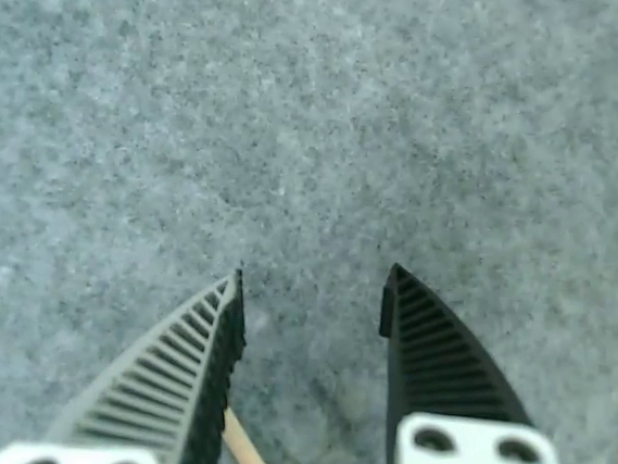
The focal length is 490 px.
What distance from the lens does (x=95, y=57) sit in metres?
0.120

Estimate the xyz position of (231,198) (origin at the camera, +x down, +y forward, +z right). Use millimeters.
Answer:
(-9, 128, -20)

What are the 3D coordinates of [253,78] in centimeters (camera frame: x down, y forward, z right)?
(-4.0, 12.9, -1.5)

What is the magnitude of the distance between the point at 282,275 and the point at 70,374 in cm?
5.8

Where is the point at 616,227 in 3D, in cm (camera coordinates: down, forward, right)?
(-0.1, 15.5, 9.6)

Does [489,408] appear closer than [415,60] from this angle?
Yes

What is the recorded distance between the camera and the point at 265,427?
132 millimetres

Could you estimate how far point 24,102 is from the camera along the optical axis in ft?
0.383

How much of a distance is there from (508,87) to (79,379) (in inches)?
5.59

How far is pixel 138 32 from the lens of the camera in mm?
122

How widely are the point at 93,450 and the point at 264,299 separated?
0.064 m

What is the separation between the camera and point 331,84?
0.438 ft

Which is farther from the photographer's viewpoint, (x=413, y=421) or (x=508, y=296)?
(x=508, y=296)

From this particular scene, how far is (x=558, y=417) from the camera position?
153mm

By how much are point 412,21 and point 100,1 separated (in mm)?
82

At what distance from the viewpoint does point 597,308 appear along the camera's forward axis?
155 mm

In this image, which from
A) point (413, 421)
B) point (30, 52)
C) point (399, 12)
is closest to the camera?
point (413, 421)

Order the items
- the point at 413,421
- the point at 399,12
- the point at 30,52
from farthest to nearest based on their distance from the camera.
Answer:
the point at 399,12
the point at 30,52
the point at 413,421

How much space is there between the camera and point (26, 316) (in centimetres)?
11.8

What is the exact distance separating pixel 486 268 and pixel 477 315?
0.014m

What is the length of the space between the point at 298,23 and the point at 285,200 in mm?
47

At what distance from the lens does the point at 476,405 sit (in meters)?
0.083
